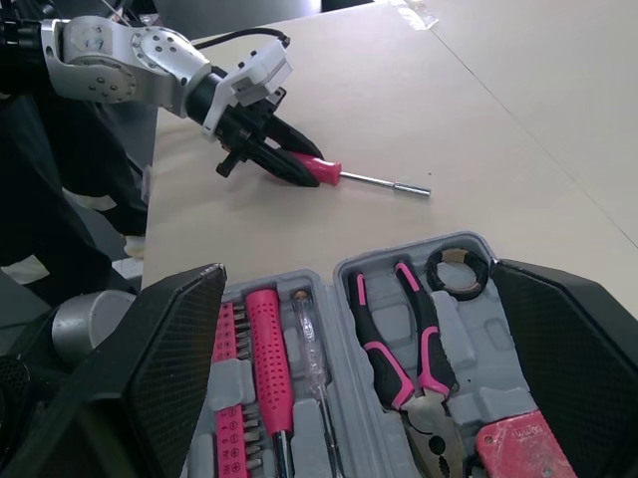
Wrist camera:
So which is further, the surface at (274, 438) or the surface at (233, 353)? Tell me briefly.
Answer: the surface at (233, 353)
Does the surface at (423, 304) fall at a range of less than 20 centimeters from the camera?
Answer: No.
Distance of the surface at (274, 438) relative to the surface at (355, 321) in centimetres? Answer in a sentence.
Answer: That's roughly 9.1 centimeters.
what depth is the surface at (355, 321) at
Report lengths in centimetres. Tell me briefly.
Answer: Around 27.6 centimeters.
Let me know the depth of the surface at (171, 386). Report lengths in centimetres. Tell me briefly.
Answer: Roughly 6.8 centimeters from the viewpoint.
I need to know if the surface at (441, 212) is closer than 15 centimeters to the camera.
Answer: No.
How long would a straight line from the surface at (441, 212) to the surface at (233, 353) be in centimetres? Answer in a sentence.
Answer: My estimate is 21.0 centimeters.
